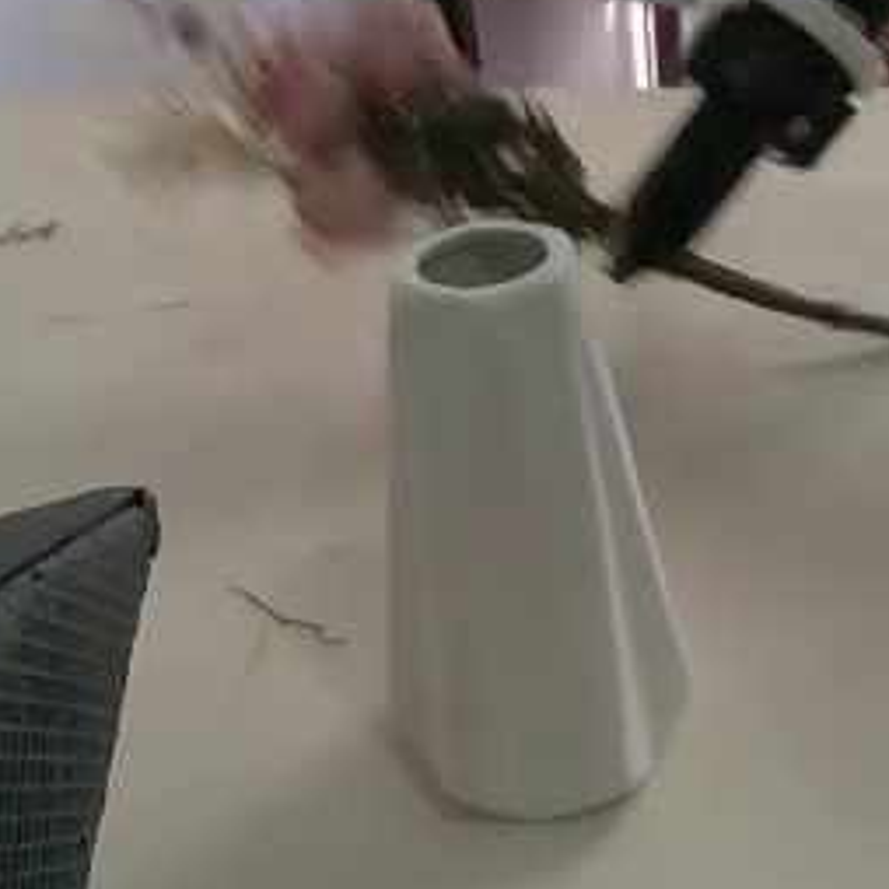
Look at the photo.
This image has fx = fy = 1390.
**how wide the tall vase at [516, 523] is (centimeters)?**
roughly 5.8 centimeters

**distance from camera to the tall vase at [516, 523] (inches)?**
roughly 12.0 inches

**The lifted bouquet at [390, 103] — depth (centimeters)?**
roughly 40.5 centimeters

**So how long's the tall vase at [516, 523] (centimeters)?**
roughly 14.3 centimeters

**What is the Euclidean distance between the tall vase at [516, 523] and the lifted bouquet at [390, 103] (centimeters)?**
roughly 16.0 centimeters

